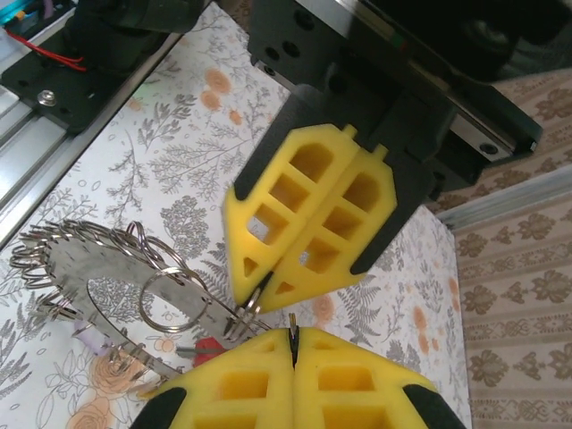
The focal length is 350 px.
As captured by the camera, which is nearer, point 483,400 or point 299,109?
point 299,109

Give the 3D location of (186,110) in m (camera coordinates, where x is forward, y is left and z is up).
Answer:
(0.415, 0.122, 0.124)

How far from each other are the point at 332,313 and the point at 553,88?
1.818 feet

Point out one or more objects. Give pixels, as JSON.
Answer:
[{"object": "keyring", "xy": [64, 259]}, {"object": "red-headed key", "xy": [208, 345]}]

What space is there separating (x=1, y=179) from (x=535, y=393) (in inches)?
30.95

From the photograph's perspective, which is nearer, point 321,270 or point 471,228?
point 321,270

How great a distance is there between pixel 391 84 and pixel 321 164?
0.101ft

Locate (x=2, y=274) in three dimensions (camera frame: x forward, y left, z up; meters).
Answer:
(0.247, 0.205, -0.043)

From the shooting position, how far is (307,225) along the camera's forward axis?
0.106 metres

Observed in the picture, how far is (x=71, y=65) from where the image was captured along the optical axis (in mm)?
323

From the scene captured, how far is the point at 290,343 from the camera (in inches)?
3.15

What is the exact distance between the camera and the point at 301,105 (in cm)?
9.9

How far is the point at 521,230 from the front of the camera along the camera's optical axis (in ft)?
2.484

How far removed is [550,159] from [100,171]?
816 mm

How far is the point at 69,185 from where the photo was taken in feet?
0.977

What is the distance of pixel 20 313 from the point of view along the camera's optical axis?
24.6 cm

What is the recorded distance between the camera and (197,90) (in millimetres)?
439

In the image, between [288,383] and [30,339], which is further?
[30,339]
